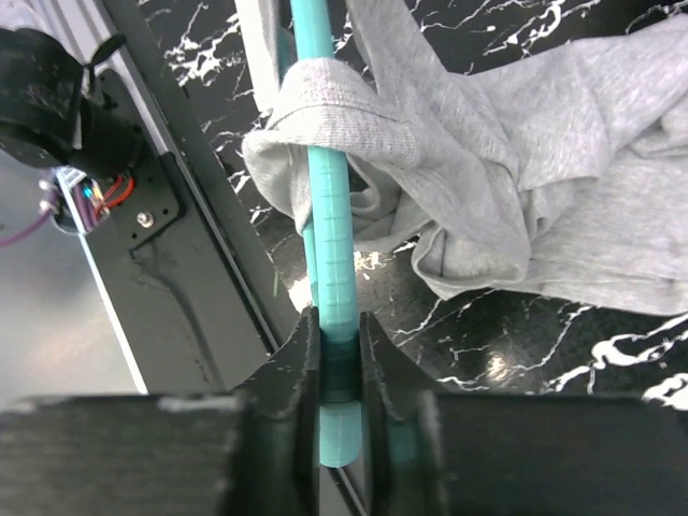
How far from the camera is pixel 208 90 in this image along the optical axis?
412 millimetres

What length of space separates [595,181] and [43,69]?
39.7 centimetres

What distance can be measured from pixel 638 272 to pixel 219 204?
13.25 inches

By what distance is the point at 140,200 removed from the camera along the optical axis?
0.402 m

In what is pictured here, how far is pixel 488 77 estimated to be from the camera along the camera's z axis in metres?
0.291

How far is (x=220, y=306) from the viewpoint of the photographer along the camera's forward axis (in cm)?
36.8

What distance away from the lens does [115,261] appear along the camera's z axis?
0.406m

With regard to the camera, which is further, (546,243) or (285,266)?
(285,266)

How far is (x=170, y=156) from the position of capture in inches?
16.06

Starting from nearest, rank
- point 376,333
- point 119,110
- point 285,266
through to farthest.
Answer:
1. point 376,333
2. point 285,266
3. point 119,110

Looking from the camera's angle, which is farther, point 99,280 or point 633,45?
point 99,280

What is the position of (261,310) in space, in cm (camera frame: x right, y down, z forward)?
(-7.5, 4.1, 36.4)

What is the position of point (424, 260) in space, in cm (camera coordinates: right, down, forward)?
(5.6, -0.1, 30.9)

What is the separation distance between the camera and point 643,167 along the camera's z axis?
0.279 metres

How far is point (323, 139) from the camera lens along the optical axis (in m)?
0.112

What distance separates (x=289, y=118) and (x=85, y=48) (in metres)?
0.495

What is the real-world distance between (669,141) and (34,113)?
1.382 feet
